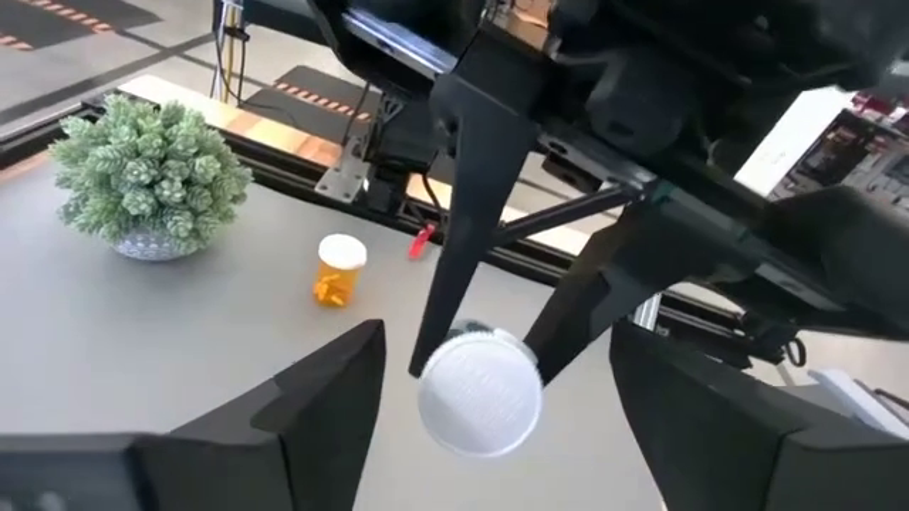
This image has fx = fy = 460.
**What left-right shift would put the TCP in line with the white cap at (343, 249)? Report lengths in centimetres.**
12.5 cm to the left

**State the lateral offset of the plant at (156, 178) with respect to the gripper tips. Report lengths in centimetres.**
25.6 cm to the left

